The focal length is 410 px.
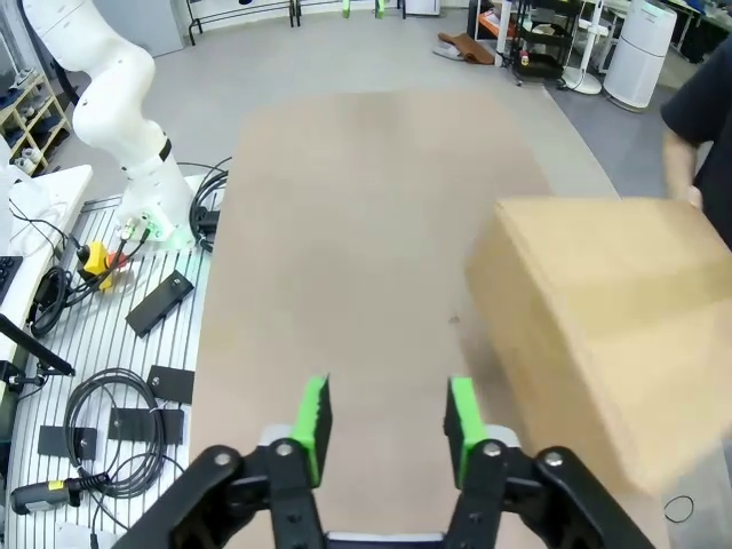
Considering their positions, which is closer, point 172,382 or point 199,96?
point 172,382

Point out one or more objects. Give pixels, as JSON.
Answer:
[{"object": "box", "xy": [618, 321]}]

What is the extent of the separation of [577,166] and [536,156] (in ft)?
0.791

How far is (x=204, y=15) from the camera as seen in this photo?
10.156 ft

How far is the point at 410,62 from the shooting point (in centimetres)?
265.4

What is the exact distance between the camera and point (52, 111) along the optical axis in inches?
92.97

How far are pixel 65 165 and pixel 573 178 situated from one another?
3255 mm

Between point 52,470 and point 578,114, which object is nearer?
point 52,470

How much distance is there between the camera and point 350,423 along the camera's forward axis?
1.548ft

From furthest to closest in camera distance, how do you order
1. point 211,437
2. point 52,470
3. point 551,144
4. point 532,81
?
1. point 532,81
2. point 551,144
3. point 52,470
4. point 211,437

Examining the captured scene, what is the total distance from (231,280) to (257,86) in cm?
244.1

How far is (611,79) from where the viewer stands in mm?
2342

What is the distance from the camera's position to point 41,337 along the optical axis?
0.707 metres

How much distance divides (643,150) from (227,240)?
261.5 cm

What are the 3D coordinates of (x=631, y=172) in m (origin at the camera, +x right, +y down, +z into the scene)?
(1.566, -0.666, 1.989)

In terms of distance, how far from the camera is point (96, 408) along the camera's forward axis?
0.622m

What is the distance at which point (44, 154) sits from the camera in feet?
7.370

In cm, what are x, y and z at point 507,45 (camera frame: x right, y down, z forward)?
(103.0, -175.1, 250.2)
